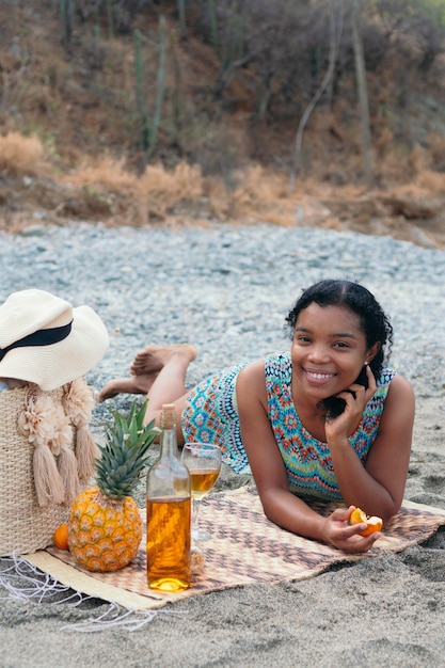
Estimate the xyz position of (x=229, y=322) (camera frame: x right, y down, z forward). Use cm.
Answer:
(8, -12, 881)

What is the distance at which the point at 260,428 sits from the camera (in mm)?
3699

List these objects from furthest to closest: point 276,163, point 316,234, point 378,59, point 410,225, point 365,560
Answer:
point 378,59 → point 276,163 → point 410,225 → point 316,234 → point 365,560

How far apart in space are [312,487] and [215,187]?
13419mm

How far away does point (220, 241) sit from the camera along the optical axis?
44.0ft

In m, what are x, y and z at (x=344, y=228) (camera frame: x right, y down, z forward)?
(2.47, -2.13, 17.12)

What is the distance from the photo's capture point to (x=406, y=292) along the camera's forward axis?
11.0 meters

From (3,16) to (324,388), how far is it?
20.8 metres

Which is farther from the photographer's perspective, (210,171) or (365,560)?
(210,171)

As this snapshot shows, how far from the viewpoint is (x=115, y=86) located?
2150 cm

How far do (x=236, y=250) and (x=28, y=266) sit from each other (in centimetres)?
344

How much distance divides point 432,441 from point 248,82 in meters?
20.5

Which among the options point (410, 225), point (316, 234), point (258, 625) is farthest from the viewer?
point (410, 225)

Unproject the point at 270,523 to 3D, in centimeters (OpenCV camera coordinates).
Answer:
(21, 83, 369)

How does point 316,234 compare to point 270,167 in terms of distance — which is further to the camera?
point 270,167

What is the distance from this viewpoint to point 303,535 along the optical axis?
3.50m

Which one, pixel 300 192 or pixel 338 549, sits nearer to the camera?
pixel 338 549

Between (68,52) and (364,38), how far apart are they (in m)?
9.12

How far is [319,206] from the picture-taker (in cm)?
1781

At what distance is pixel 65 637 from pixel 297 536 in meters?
1.26

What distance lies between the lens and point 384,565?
3182 millimetres

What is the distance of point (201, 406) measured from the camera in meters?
4.38

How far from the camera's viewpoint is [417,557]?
11.0 feet
